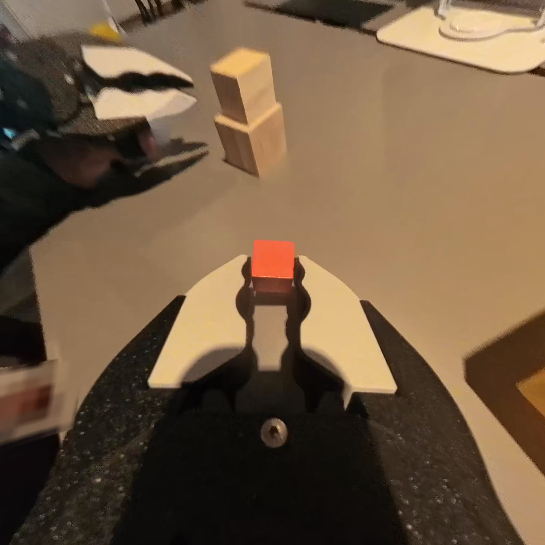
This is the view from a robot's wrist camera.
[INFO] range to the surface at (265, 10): 0.530 meters
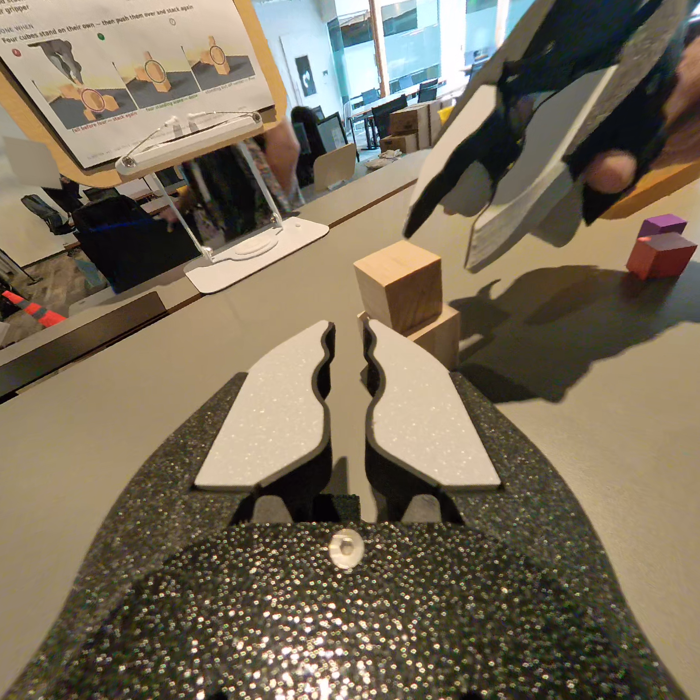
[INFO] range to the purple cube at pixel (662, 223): 0.253 meters
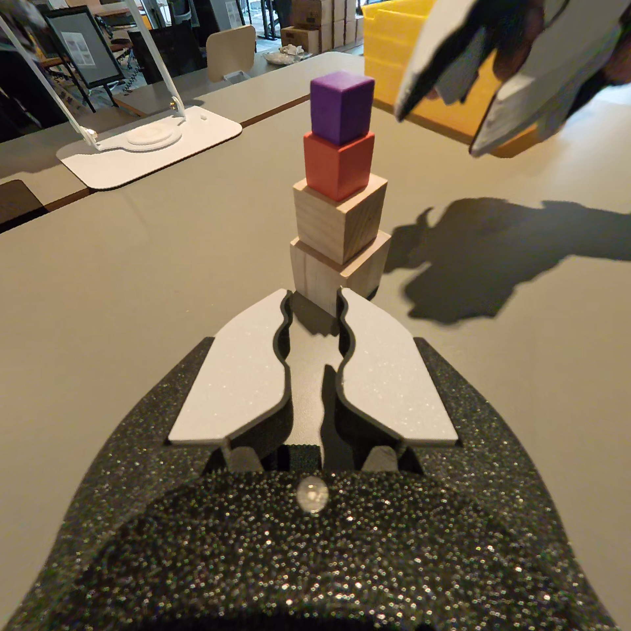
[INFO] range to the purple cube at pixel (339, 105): 0.108 meters
